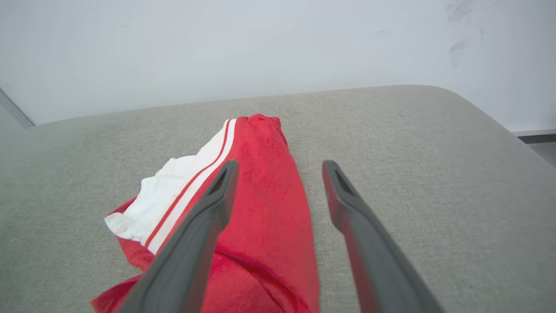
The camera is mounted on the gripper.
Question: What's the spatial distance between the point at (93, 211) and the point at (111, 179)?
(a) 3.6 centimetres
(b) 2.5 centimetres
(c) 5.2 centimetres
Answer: c

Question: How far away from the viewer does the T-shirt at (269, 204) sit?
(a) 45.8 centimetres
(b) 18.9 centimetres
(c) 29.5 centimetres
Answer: b

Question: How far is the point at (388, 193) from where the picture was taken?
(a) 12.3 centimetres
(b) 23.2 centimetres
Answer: b

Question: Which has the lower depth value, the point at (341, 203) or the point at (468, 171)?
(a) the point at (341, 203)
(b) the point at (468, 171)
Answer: a

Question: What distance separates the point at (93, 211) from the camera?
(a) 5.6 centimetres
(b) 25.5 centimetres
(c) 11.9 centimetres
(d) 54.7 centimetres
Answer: b

